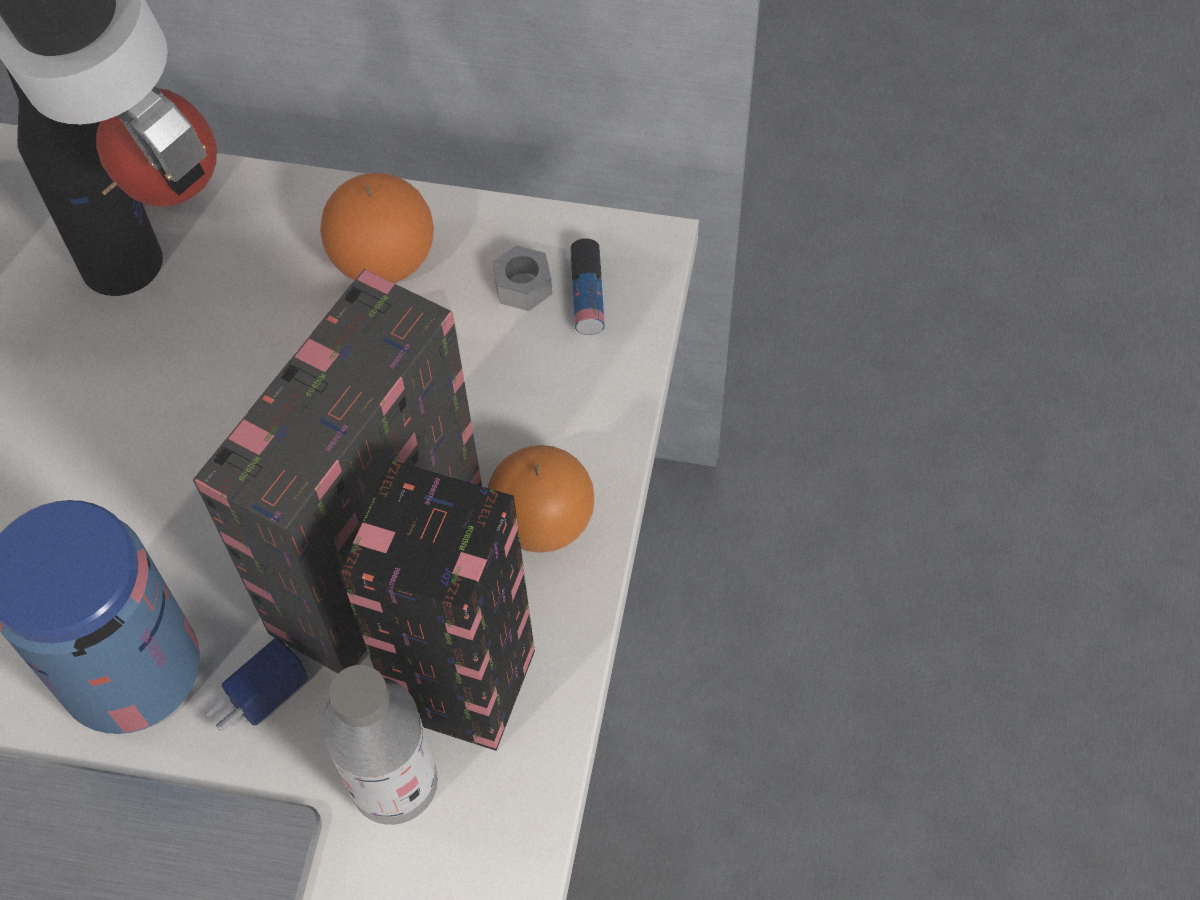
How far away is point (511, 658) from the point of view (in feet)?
3.080

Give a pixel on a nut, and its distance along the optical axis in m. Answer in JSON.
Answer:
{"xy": [519, 265], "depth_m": 1.146}

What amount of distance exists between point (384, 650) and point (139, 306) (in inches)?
15.69

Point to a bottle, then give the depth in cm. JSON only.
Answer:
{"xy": [79, 207], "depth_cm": 106.4}

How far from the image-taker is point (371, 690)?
0.839m

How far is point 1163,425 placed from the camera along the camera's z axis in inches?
79.63

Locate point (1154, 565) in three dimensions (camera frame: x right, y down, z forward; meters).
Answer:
(0.669, 0.139, 1.924)

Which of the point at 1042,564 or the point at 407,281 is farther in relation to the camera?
the point at 1042,564

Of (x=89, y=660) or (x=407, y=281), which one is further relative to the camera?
(x=407, y=281)

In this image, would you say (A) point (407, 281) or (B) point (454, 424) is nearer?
(B) point (454, 424)

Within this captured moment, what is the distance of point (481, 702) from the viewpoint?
0.905 meters

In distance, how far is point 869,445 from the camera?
2.016 meters

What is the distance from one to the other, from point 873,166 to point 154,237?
132.6cm

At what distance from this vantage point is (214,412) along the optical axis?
3.608 ft

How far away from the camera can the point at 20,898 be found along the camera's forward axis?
3.022ft

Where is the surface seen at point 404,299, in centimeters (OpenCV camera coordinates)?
(-11.0, -8.4, 89.5)

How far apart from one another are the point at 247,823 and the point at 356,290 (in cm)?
32.1

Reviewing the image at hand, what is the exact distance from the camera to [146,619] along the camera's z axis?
89.9 cm

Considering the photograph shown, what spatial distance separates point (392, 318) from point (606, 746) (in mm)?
1027
